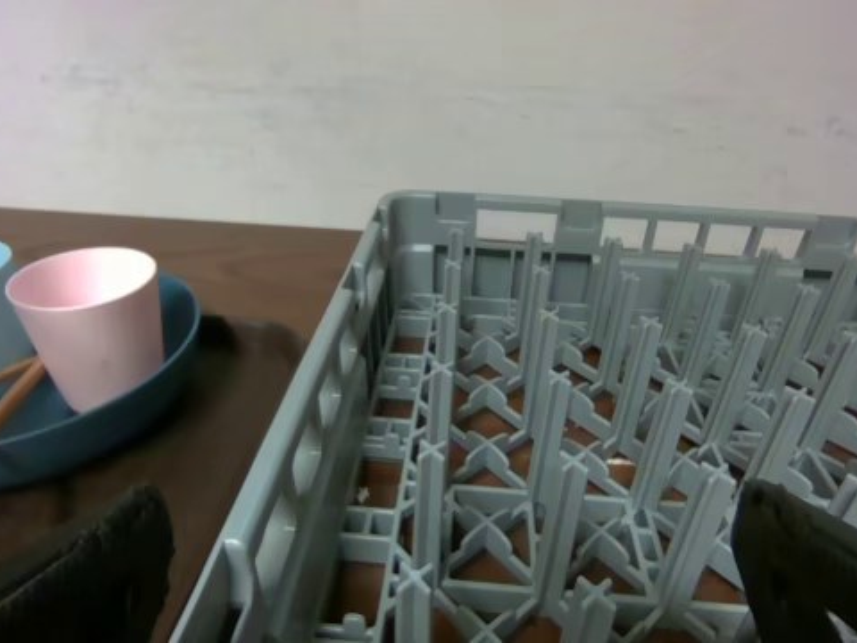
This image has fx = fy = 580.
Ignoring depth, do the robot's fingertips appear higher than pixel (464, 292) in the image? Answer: no
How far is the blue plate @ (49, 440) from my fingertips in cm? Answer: 26.5
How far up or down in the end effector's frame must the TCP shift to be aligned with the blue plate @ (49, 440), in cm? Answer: down 9.8
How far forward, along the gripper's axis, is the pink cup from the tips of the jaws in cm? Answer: 19.2
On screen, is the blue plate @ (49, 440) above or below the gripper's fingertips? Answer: above
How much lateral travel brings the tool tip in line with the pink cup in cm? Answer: left 19.1
